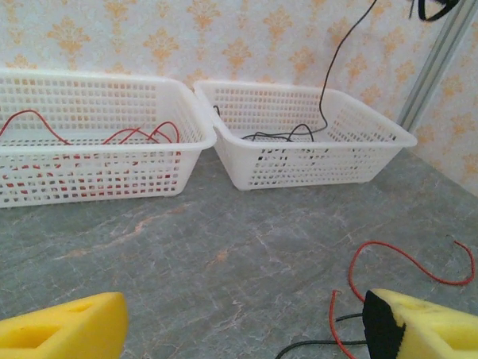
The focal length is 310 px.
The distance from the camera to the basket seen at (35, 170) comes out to 13.5 in.
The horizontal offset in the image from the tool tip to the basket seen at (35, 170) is 9.1 in left.
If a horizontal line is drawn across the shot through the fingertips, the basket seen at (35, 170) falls above it.
